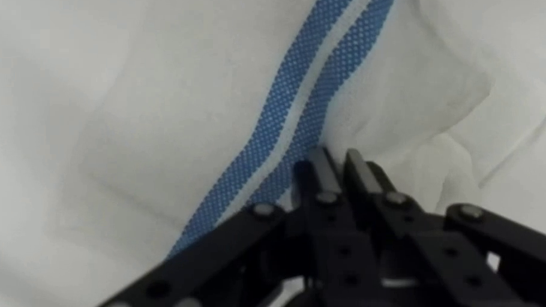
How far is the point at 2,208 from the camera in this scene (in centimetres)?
19.9

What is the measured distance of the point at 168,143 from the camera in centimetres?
20.1

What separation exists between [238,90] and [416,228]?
0.107 m

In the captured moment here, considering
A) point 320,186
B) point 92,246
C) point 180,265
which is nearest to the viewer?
point 180,265

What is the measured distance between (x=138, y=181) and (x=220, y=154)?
4.0cm

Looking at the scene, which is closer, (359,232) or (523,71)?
(359,232)

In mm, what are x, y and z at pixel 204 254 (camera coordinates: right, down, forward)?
(-16, 23, 102)

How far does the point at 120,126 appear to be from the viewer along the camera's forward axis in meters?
0.195

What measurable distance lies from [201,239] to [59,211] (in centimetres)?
12.7

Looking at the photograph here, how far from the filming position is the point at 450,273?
0.095 meters

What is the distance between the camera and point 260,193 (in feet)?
0.673

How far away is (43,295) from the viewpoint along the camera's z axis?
0.218 meters

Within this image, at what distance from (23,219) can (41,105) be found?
0.057 meters

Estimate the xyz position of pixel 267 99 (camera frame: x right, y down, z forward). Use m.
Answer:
(-0.003, -0.025, 0.199)

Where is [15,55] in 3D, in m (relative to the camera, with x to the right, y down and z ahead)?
(-0.108, -0.041, 0.178)

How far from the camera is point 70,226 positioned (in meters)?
0.207

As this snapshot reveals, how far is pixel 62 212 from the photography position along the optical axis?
20.5 centimetres

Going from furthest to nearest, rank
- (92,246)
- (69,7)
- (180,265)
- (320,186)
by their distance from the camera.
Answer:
(92,246) → (69,7) → (320,186) → (180,265)

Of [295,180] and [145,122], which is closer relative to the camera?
[295,180]

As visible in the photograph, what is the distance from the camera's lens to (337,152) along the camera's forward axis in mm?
188

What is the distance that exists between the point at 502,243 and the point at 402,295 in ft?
0.120

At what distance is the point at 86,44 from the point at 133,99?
30 millimetres

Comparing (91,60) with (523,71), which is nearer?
(91,60)
